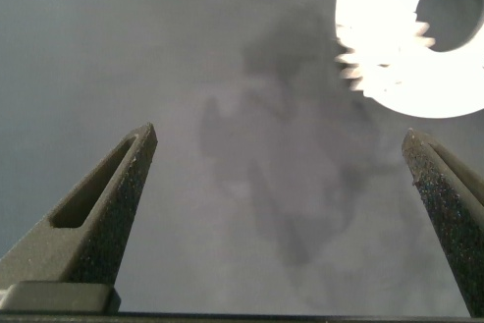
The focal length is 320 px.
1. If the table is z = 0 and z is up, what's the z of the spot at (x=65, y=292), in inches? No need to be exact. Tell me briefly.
Its height is 7 inches.
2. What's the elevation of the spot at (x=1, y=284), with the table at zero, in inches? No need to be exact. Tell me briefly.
It's 7 inches up.
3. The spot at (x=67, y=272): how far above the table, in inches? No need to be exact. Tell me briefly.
Its height is 7 inches.
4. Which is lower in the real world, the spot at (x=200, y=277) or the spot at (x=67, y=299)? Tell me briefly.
It's the spot at (x=200, y=277).
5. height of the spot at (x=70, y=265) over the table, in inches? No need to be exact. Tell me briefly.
Its height is 7 inches.
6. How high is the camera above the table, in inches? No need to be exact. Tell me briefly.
The camera is at 9 inches.
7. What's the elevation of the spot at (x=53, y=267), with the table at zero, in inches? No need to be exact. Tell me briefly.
It's 7 inches up.
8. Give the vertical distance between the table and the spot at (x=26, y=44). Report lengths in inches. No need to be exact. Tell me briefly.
It's 0 inches up.
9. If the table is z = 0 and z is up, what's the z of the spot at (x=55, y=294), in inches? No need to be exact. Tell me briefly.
It's 7 inches up.
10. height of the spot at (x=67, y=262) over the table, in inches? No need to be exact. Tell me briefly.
Its height is 7 inches.
